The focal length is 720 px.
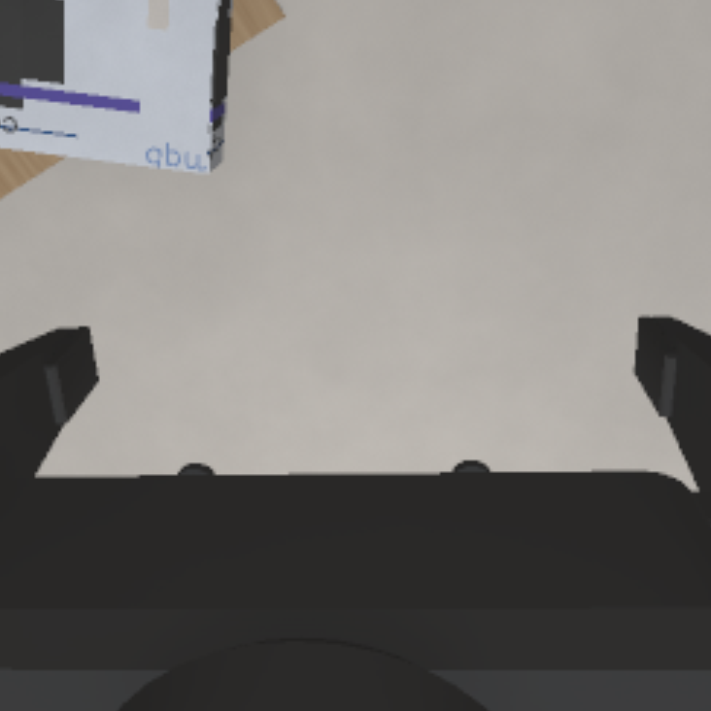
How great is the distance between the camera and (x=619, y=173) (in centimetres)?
31.0

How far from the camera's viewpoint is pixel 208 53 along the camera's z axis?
0.269 meters

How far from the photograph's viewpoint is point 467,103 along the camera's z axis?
0.979 feet

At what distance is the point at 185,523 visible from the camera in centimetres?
8.2

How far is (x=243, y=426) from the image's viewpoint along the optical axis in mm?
382

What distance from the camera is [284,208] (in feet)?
1.068

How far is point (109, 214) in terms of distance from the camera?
331 mm

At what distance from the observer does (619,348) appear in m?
0.350
